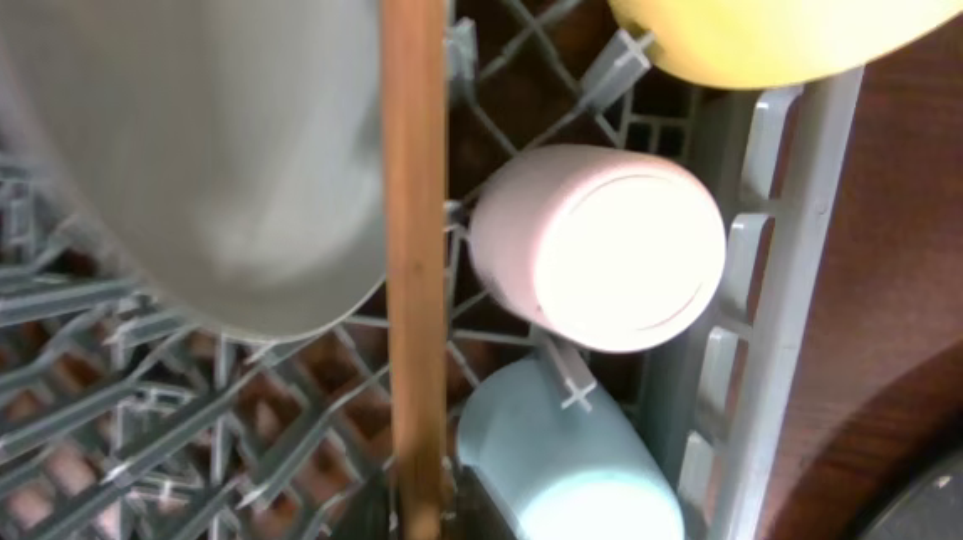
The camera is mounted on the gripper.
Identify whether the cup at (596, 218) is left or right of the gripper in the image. To grasp the cup at (596, 218), the jaws have to slide right.
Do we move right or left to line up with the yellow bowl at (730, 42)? The lateral correction needed for the yellow bowl at (730, 42) is to the right.
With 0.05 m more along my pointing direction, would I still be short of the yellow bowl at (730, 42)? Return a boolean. true
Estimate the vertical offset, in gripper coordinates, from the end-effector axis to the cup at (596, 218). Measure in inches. The up/down move of the end effector in its own frame that lines it up with the cup at (596, 218) is 1.1 in up.
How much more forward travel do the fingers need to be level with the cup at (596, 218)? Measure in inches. In the pointing direction, the distance still to close between the jaws and the cup at (596, 218) is 2.9 in.
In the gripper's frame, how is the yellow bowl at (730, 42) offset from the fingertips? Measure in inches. The fingertips will meet the yellow bowl at (730, 42) after a gripper-frame move of 3.1 in right, 2.8 in up and 3.3 in forward.
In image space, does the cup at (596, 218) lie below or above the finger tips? The cup at (596, 218) appears above the finger tips in the picture.
